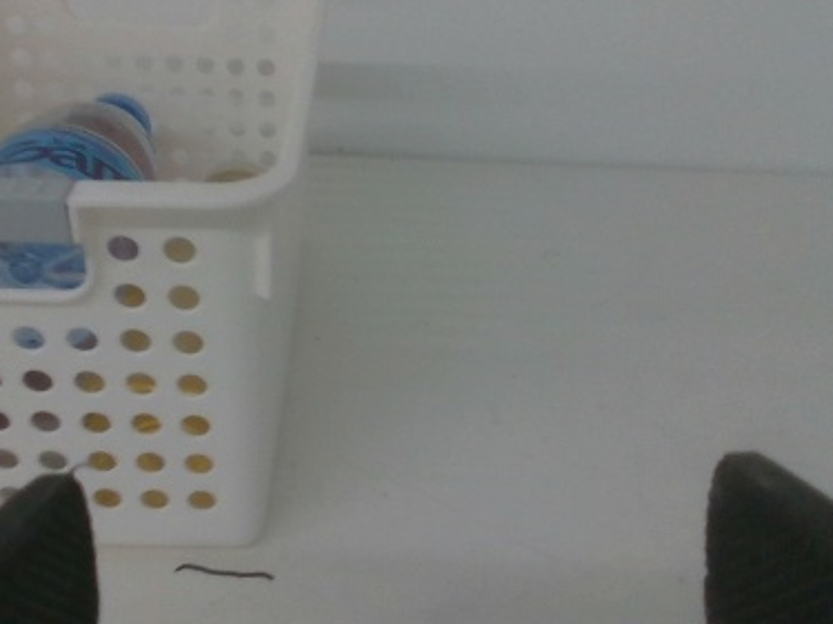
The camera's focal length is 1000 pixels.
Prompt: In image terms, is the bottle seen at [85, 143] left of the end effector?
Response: yes

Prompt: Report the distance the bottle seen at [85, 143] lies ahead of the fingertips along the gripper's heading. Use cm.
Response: 25.4

